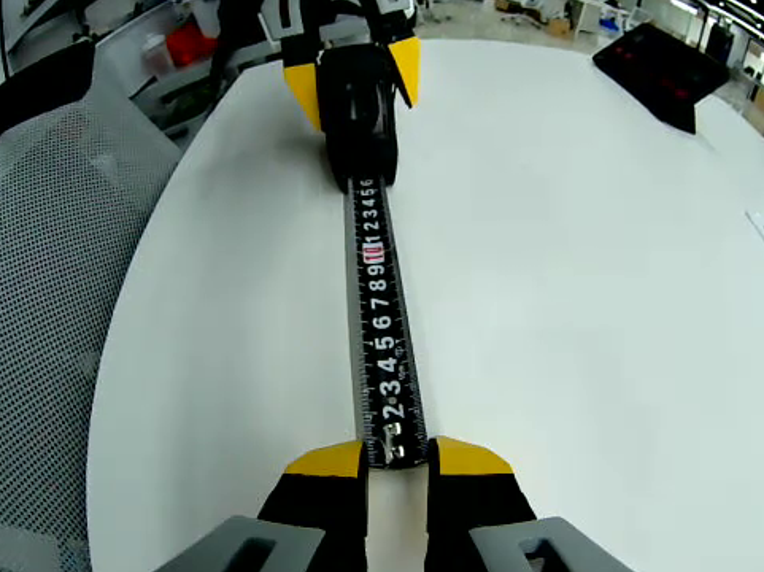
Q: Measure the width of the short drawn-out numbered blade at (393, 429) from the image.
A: Maybe 2.3 centimetres.
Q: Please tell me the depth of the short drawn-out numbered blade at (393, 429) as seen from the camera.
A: Somewhere near 11.7 centimetres.
